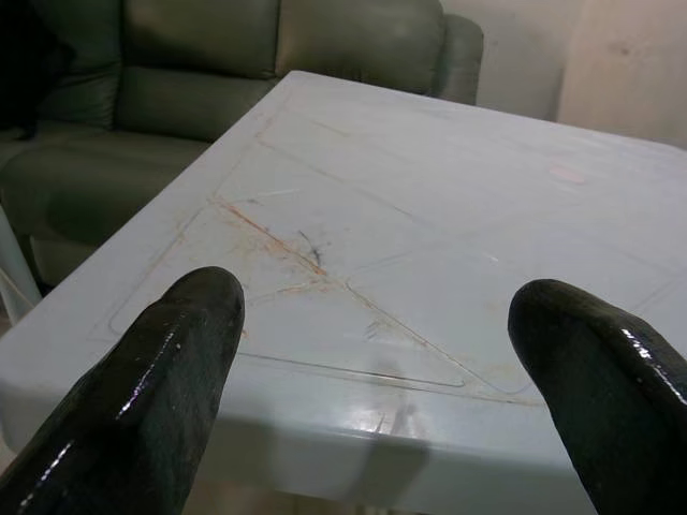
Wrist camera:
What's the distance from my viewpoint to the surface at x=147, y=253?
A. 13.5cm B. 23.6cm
B.
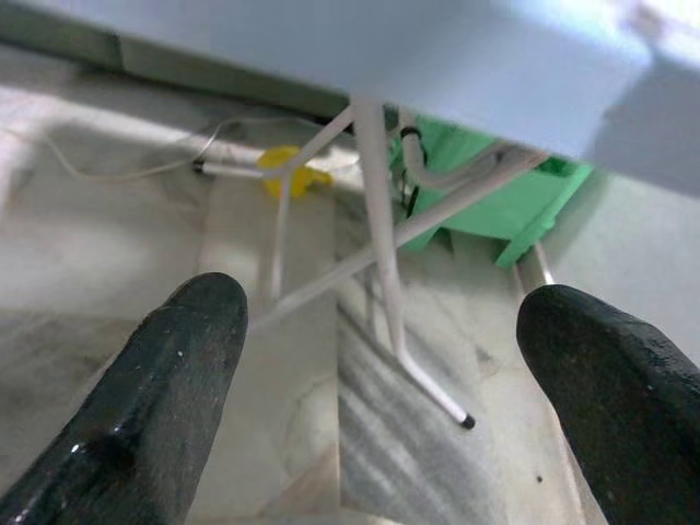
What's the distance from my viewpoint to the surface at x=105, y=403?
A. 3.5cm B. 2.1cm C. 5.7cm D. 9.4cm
C.
